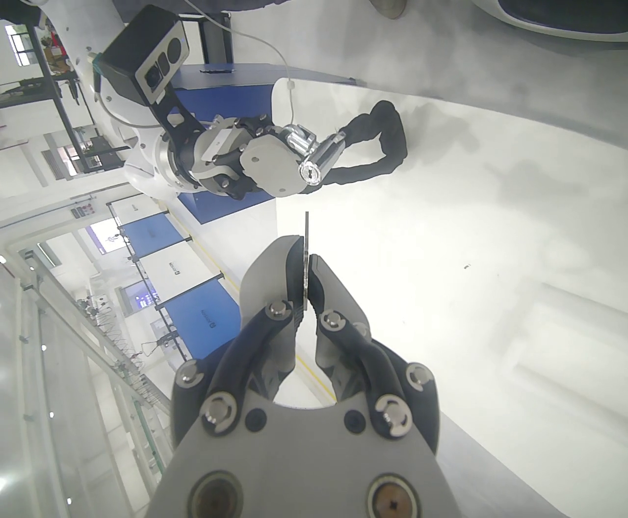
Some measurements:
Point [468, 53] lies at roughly 0.683m from the camera.
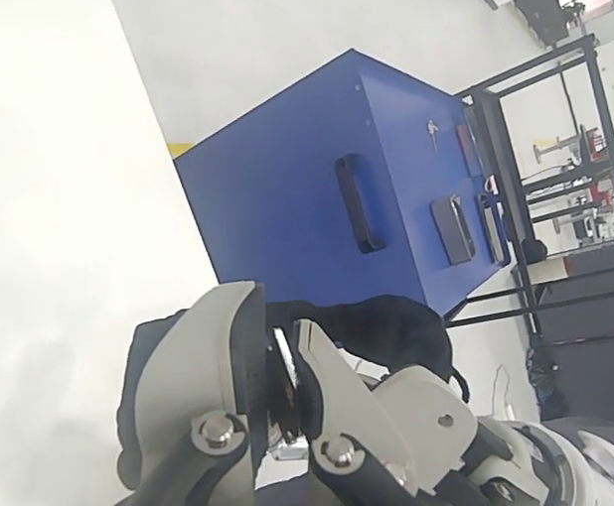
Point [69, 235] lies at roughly 0.458m from the camera.
